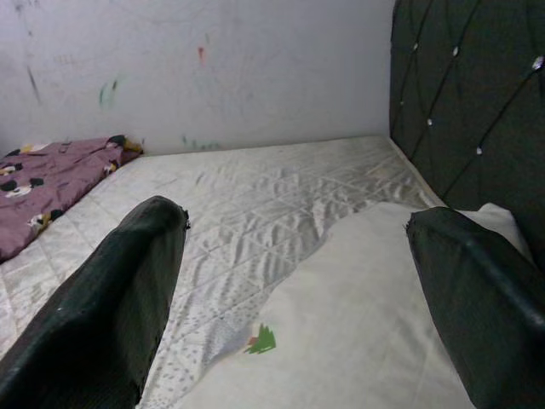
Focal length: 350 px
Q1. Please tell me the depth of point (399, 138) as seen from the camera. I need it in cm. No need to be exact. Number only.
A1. 121

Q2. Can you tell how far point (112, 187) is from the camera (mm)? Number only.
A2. 1225

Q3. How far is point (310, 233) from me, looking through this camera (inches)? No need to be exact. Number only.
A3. 33

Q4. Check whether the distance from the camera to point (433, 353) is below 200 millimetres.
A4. no

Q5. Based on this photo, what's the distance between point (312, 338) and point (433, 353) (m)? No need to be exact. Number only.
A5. 0.12

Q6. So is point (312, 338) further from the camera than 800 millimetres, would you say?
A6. no

